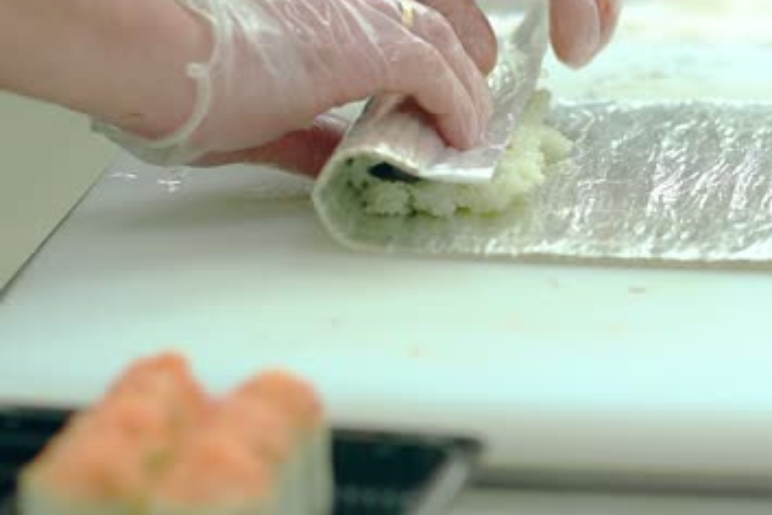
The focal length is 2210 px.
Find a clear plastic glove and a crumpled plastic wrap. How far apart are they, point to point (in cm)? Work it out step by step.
Clear plastic glove: at (308, 68), depth ≈ 86.3 cm
Crumpled plastic wrap: at (655, 184), depth ≈ 93.2 cm
Difference in the image plane ≈ 14.7 cm
Depth difference = 93.2 - 86.3 = 6.9 cm
Distance = sqrt(difference in the image plane^2 + depth difference^2) = sqrt(14.7^2 + 6.9^2) = 16.2 cm
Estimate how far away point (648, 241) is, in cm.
87.4
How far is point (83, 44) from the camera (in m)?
0.80
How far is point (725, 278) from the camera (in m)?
0.85
